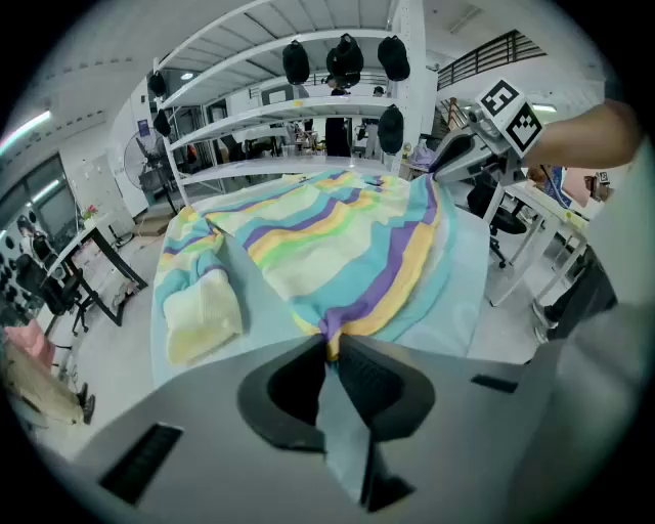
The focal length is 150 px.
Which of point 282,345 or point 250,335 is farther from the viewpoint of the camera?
point 250,335

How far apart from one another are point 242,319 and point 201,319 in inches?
1.40

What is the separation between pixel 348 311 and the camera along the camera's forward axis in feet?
0.432

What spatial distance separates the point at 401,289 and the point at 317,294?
0.275 ft

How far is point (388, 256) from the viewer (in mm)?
168

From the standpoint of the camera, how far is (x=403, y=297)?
0.140 metres

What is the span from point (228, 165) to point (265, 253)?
1.716m

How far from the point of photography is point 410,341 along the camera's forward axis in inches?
4.28

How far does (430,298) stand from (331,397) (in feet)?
0.419

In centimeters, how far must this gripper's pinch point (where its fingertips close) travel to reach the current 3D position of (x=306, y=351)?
3.4

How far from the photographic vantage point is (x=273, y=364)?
0.065 m

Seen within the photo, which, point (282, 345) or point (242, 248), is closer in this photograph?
point (282, 345)

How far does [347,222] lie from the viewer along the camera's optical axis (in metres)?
0.238

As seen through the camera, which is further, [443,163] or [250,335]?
[443,163]

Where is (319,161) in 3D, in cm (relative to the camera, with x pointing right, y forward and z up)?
(-5.9, 106.0, 76.8)

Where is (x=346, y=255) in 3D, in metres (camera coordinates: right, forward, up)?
(0.022, 0.176, 0.007)

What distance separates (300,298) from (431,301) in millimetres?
130

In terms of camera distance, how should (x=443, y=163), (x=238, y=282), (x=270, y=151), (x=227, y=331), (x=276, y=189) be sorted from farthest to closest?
(x=270, y=151) → (x=276, y=189) → (x=443, y=163) → (x=238, y=282) → (x=227, y=331)

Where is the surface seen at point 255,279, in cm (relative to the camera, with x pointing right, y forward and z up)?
(-7.8, 15.7, -2.0)

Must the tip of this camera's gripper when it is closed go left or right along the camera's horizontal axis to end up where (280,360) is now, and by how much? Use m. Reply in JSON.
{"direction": "left", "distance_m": 0.032}

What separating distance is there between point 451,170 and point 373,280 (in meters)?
0.214

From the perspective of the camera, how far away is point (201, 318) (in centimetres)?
10.3

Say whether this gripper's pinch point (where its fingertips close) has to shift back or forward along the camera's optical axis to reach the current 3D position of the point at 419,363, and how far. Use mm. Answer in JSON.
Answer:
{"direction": "back", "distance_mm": 50}

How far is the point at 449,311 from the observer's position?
125mm

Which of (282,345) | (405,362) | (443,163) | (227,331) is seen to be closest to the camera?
(405,362)

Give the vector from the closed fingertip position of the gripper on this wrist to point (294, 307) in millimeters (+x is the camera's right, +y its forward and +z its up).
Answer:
(-37, 21, 13)

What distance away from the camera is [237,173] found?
38.51 inches
